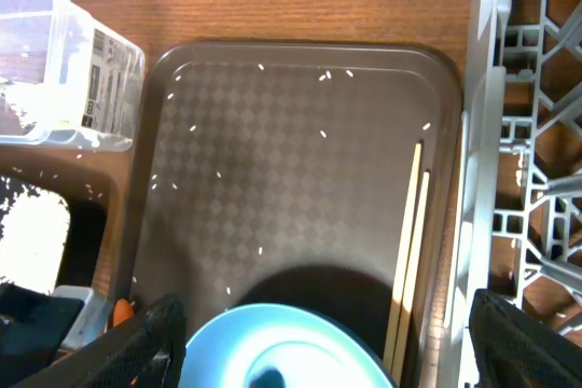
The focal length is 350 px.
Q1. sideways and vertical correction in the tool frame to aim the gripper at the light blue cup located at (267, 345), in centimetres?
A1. Shift 5.5 cm left and 17.1 cm down.

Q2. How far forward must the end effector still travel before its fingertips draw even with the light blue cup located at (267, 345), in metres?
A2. 0.144 m or so.

